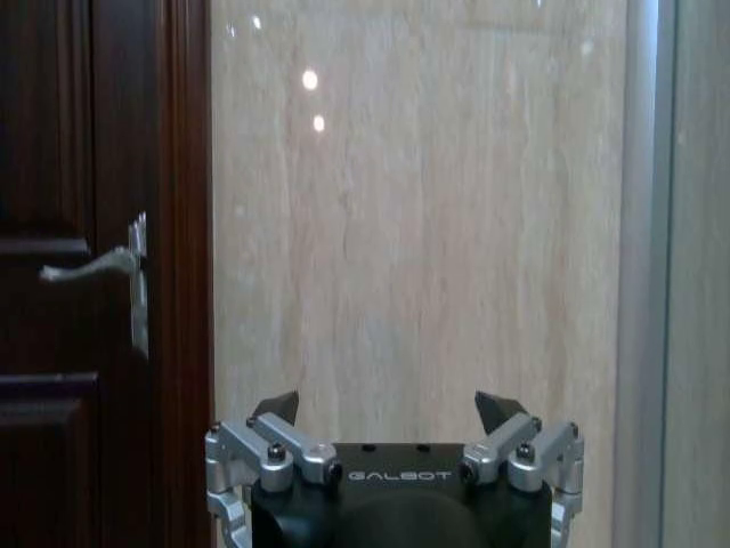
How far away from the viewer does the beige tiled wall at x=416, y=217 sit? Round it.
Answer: 0.44 m
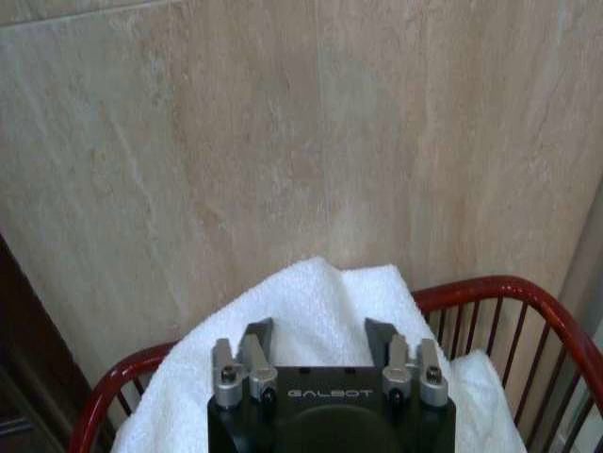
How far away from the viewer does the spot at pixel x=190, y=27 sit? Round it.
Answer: 0.19 m
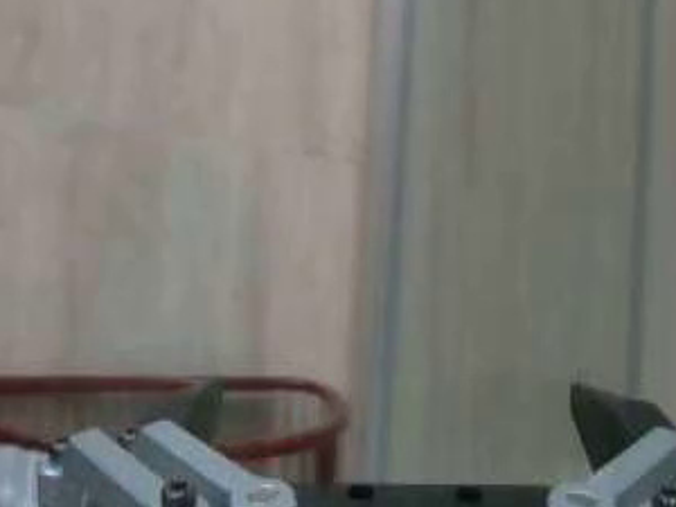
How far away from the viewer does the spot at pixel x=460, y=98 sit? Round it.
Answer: 0.98 m
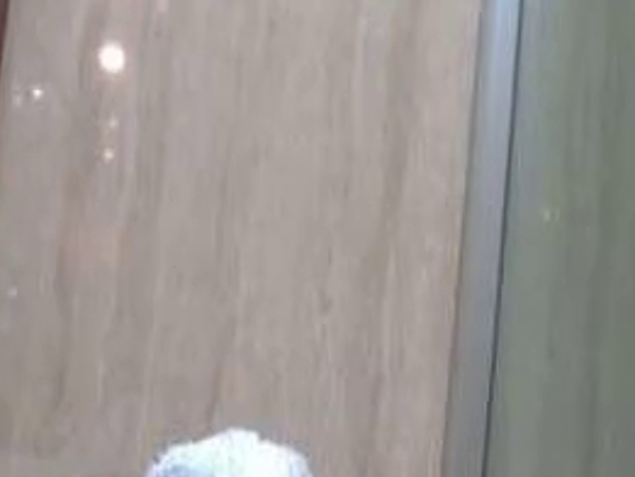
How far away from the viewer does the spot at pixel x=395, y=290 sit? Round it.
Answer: 0.84 m
